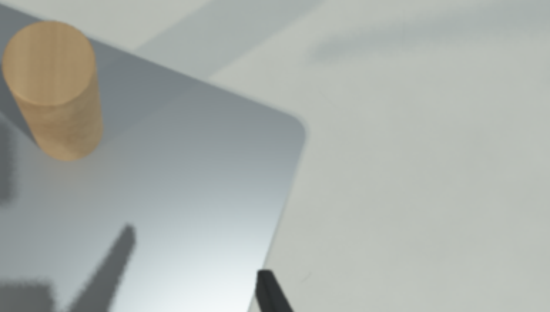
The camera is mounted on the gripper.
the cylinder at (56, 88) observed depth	15 centimeters
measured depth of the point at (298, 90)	25 centimeters
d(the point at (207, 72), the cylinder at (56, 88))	9 centimeters
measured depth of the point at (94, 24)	23 centimeters
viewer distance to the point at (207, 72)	24 centimeters
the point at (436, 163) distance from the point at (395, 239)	4 centimeters
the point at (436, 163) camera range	25 centimeters
